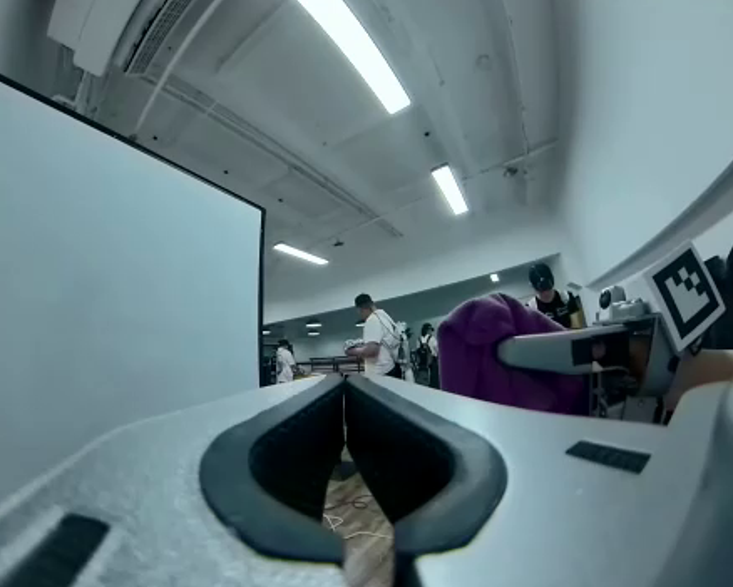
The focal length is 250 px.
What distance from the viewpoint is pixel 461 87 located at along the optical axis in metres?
1.898

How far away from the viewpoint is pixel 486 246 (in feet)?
14.001

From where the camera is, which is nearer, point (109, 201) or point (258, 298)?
point (109, 201)

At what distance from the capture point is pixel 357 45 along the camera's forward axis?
1.076m

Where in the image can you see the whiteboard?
[25,276]

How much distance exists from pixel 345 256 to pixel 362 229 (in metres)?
0.841

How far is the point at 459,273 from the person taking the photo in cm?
447.9

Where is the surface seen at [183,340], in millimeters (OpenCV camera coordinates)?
(-457, 134, 551)

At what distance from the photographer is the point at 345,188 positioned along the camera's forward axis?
3359mm

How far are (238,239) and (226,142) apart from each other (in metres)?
2.551

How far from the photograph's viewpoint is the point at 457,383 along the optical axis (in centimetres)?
21.8

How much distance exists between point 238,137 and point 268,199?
4.647ft

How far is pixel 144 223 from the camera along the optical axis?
482 millimetres

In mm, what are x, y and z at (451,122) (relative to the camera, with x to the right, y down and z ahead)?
(927, -1740, 2225)

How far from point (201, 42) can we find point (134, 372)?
7.890ft

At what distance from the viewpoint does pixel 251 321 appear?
0.756 m

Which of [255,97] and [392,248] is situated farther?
[392,248]

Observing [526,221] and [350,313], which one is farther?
[350,313]
